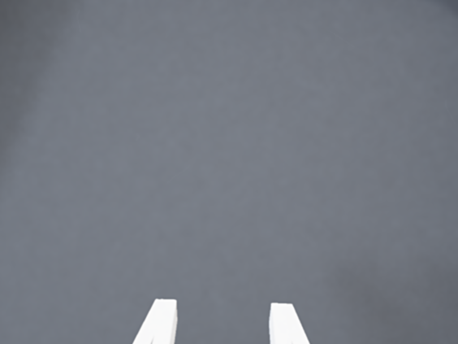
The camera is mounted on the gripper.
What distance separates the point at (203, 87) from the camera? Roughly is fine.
Looks like 162 mm.
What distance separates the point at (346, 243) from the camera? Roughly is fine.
Looks like 147 mm.
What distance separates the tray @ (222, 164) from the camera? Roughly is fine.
Looks like 151 mm.
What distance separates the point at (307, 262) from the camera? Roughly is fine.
Looks like 142 mm.
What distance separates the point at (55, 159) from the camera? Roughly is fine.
Looks like 143 mm.
